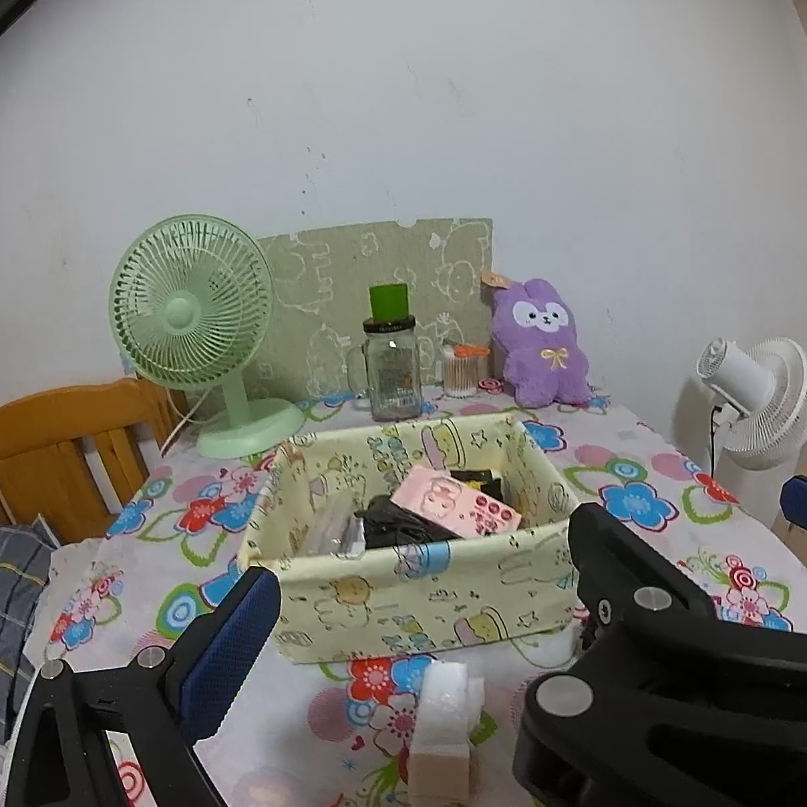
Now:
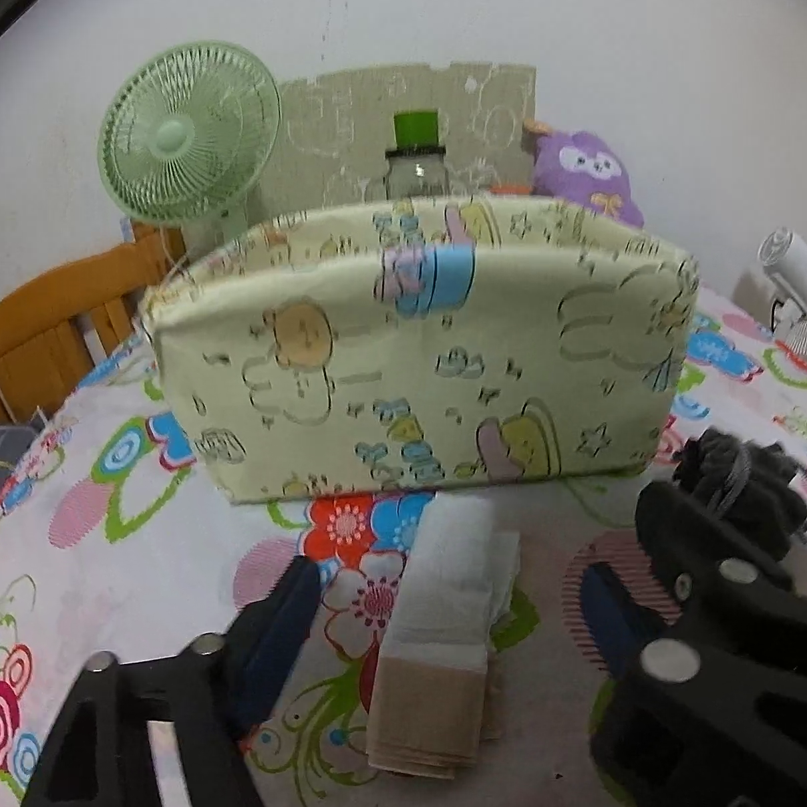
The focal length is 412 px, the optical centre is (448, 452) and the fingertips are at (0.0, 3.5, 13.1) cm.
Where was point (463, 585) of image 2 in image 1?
[454, 713]
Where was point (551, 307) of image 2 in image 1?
[494, 565]
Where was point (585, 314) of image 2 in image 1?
[514, 564]
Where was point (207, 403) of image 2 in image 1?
[289, 618]
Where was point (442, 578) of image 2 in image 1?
[442, 711]
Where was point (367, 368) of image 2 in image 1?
[389, 602]
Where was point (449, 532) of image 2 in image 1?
[443, 686]
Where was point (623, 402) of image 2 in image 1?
[544, 598]
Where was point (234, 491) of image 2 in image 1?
[297, 658]
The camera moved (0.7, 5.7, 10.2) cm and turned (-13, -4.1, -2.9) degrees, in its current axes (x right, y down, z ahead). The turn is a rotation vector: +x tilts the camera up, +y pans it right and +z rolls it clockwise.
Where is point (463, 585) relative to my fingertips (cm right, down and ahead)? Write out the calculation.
Same point in image 1: (454, 713)
Lens distortion: too large to triangulate
Estimated depth ≈ 12.6 cm
Right of the camera = (x − centre x) × depth / focal length = (463 − 448) × 12.6 / 412 = 0.5 cm
Down from the camera = (y − centre y) × depth / focal length = (585 − 452) × 12.6 / 412 = 4.1 cm
Offset = (right, down, depth) − fingertips = (0.5, 4.1, 12.6) − (0.0, 3.5, 13.1) = (0.5, 0.6, -0.5) cm
Between the fingers? yes
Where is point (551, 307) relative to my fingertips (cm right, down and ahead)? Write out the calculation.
Same point in image 1: (494, 565)
Lens distortion: too large to triangulate
Estimated depth ≈ 11.7 cm
Right of the camera ≈ 3.1 cm
Down from the camera ≈ -4.4 cm
Offset = (right, down, depth) − fingertips = (3.1, -4.4, 11.7) − (0.0, 3.5, 13.1) = (3.1, -7.9, -1.4) cm
Between the fingers? no
